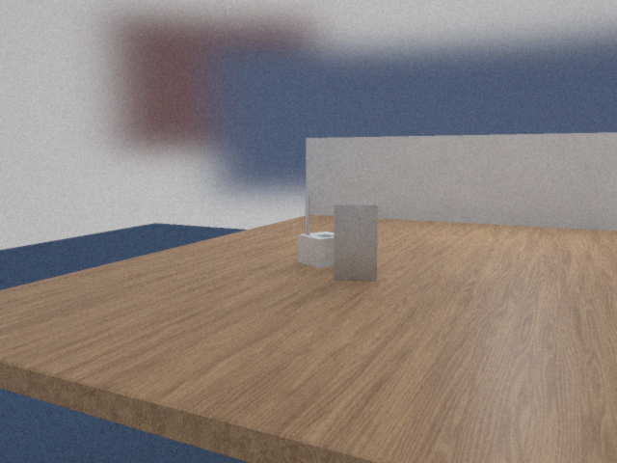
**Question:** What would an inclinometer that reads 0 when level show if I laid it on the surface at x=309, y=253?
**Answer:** 90°

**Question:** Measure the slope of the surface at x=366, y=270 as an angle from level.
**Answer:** 90°

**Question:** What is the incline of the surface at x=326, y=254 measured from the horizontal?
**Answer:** 90°

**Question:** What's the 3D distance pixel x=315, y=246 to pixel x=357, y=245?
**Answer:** 4.5 in

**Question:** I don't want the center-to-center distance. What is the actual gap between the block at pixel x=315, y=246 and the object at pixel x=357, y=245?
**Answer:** 2.6 in

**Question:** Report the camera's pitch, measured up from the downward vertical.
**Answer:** 81°

